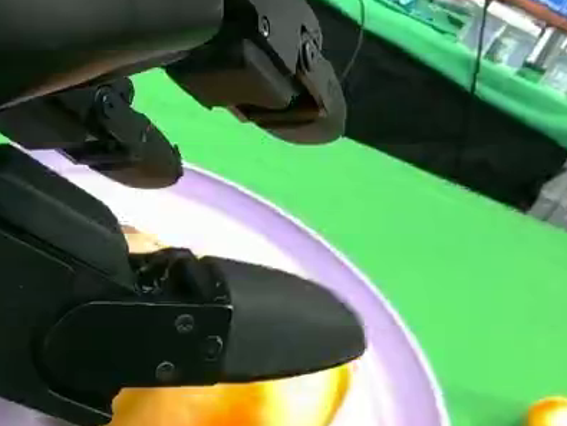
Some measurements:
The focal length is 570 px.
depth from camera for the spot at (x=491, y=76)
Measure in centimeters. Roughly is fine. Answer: roughly 83 centimeters
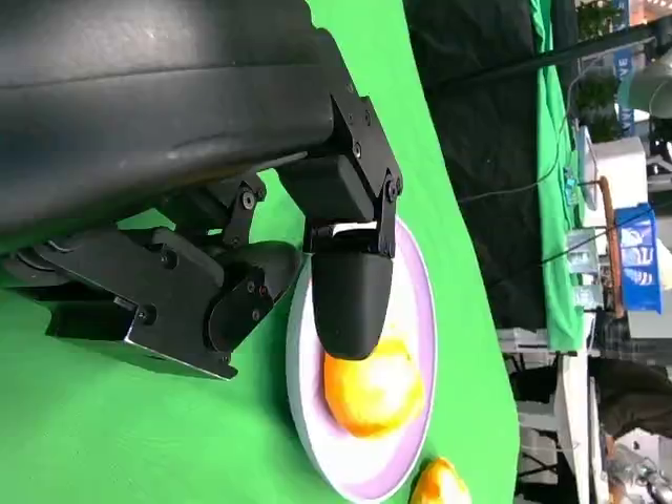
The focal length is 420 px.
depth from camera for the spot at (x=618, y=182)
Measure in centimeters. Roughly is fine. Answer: roughly 181 centimeters
